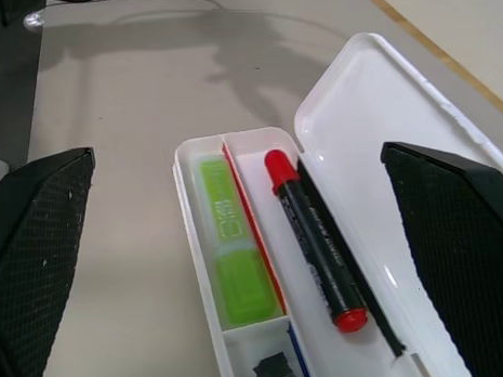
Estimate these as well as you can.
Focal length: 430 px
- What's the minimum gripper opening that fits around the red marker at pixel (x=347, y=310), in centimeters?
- 1.7 cm
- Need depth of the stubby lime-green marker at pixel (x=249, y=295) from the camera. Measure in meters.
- 0.235 m
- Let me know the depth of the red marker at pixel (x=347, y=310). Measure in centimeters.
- 21.9 cm
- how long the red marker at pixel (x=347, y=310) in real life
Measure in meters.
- 0.128 m
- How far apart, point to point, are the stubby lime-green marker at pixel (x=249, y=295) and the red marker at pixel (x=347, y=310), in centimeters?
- 5.2 cm
